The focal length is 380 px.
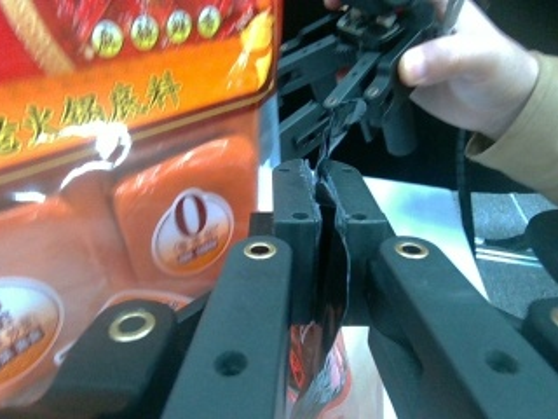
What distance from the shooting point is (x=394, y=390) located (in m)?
0.072

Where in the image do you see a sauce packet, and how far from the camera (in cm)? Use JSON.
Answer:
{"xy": [328, 287], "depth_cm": 9.2}

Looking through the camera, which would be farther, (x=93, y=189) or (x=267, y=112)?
(x=267, y=112)

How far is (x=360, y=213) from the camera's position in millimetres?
90

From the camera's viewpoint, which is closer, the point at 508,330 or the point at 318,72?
the point at 508,330

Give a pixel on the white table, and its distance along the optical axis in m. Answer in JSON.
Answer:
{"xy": [421, 210], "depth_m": 0.356}

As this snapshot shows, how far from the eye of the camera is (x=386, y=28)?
0.229 meters

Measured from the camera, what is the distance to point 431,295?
63 mm

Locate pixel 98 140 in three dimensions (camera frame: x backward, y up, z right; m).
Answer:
(-0.117, 0.021, -0.055)

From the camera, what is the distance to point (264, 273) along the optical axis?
0.070m

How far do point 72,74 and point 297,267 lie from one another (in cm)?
8.3

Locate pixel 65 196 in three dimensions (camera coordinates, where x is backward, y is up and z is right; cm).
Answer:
(-11.6, 0.4, -6.5)

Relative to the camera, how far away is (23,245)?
112mm

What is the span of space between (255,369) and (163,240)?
0.334 ft

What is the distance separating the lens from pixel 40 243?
0.378ft

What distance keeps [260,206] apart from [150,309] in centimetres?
10.7

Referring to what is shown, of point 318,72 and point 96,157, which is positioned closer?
point 96,157

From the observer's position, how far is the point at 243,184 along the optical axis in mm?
156

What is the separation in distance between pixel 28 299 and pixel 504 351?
128 mm
